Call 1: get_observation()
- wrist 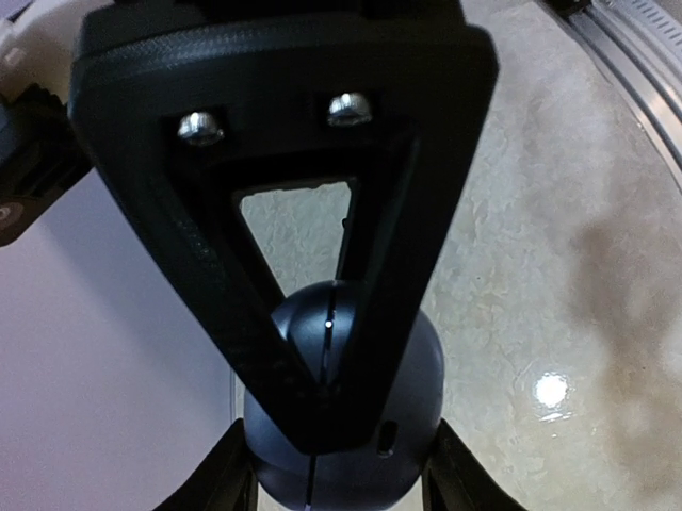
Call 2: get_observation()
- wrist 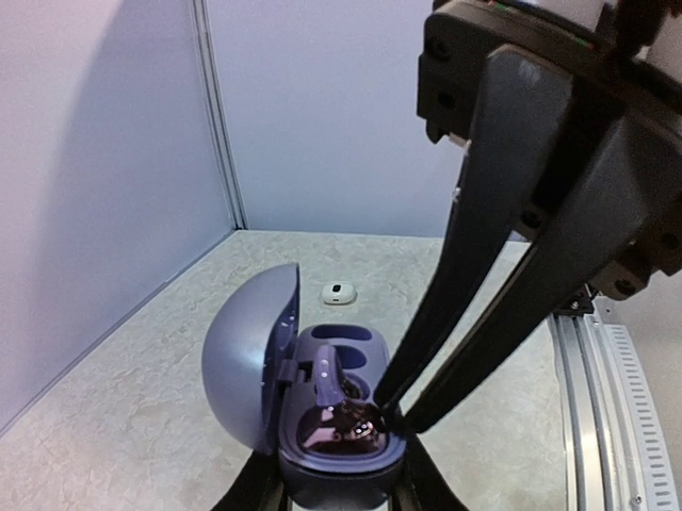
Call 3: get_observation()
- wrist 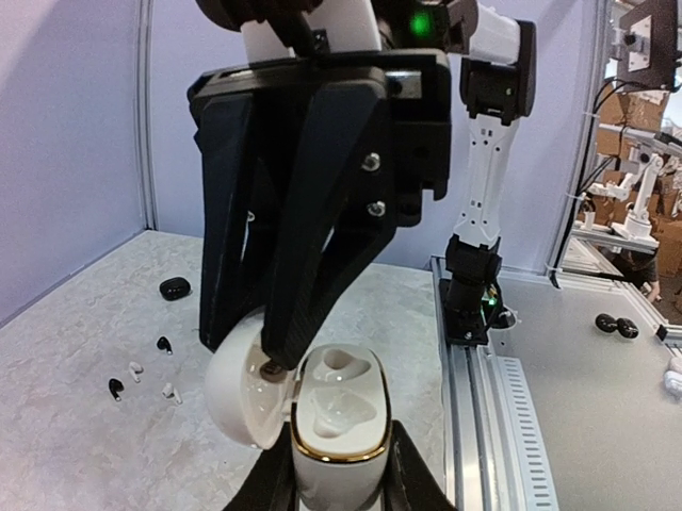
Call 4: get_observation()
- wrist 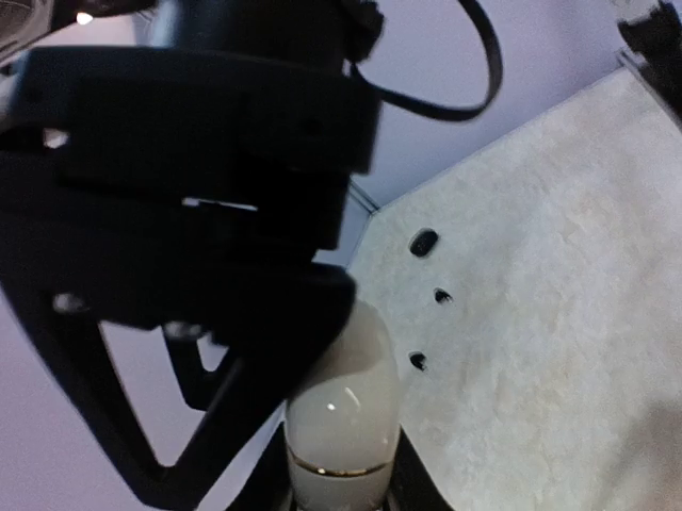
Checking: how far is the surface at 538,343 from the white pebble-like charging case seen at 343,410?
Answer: 339 mm
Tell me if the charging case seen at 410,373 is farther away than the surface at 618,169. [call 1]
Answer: no
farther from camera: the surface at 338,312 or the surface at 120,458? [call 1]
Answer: the surface at 120,458
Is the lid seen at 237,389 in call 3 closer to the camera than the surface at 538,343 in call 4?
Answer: yes
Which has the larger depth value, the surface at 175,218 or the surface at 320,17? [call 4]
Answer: the surface at 320,17
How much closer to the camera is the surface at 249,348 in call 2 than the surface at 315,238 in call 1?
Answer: 504 mm
